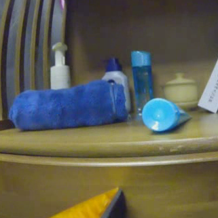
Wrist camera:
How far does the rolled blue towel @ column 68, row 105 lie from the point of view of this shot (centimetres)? 32.1
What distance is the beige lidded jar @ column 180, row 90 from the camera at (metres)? 0.420
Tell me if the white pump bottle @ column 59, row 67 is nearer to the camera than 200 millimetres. nope
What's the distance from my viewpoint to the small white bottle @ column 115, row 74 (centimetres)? 51.1
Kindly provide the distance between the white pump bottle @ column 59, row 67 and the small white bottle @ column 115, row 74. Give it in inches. 5.3
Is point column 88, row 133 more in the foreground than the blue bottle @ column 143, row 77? yep
